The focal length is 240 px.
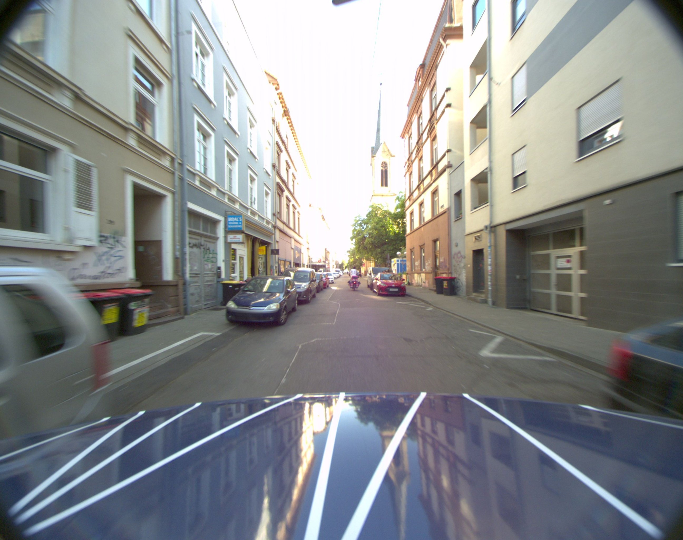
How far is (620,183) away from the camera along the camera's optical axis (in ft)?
17.9

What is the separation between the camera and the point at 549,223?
7378mm

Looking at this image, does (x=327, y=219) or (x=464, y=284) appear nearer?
(x=464, y=284)

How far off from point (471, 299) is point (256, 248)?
40.4 feet

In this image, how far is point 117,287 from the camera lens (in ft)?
19.7

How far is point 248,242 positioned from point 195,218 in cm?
447

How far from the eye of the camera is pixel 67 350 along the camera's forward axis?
5.31 feet

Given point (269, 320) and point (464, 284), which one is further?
point (464, 284)

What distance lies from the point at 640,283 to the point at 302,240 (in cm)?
2855

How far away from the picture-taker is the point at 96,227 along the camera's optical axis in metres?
5.41

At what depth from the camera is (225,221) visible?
35.6ft

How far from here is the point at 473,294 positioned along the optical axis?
11790 mm

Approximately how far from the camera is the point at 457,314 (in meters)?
9.13

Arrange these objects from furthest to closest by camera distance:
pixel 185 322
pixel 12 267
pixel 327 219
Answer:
1. pixel 327 219
2. pixel 185 322
3. pixel 12 267

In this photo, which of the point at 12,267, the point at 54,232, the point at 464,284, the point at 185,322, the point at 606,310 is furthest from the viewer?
the point at 464,284

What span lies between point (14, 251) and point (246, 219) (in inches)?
381

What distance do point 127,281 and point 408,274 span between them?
70.8 ft

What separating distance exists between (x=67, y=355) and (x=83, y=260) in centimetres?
517

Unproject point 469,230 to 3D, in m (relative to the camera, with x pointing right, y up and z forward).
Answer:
(6.38, 2.09, 12.04)

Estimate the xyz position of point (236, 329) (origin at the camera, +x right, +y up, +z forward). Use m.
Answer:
(-3.09, -1.63, 6.95)

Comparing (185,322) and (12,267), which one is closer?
(12,267)

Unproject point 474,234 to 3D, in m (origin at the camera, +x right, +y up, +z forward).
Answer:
(6.36, 1.87, 11.62)

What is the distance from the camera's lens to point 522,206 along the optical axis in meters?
8.38
